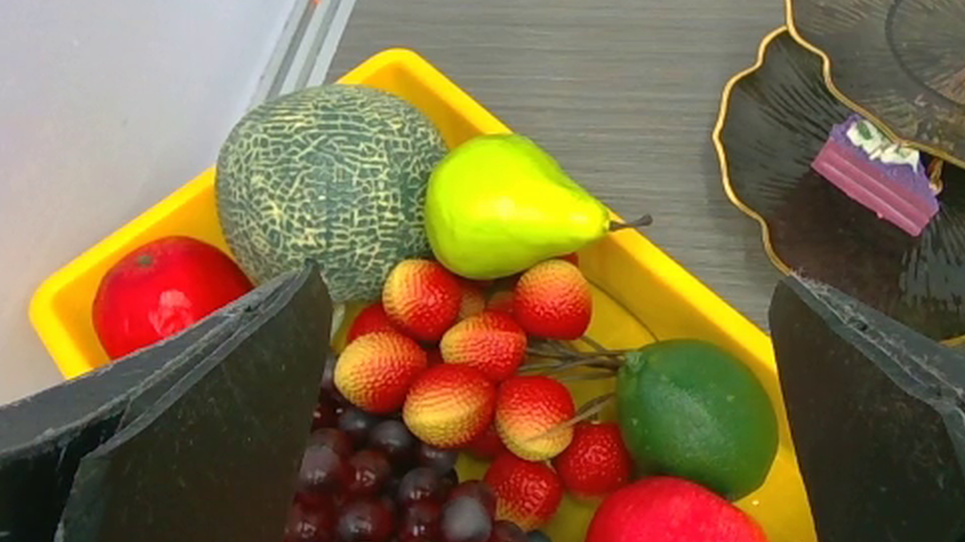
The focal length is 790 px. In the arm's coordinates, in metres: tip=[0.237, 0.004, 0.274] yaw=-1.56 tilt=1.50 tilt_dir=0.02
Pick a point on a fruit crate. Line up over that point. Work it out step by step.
Fruit crate: at (647, 297)
Where the gripper would land: (599, 535)
Offset right in the picture ≈ 0.026 m
Offset up in the picture ≈ 0.120 m
Picture right, in the arm's axes = (cos(yaw), sin(yaw)) = (cos(-1.56), sin(-1.56)) = (0.011, -1.000)
Picture up, in the arm's axes = (-sin(yaw), cos(yaw)) = (1.000, 0.011)
Move = offset right × picture right + offset up × picture up = 0.026 × (0.011, -1.000) + 0.120 × (1.000, 0.011) = (0.120, -0.025) m
Goal = tip + move = (0.237, 0.004) + (0.120, -0.025) = (0.357, -0.021) m
Distance to move = √(0.120² + (-0.025)²) = 0.123 m
Already lined up (within 0.02 m)? 0.123 ≥ 0.02, so no
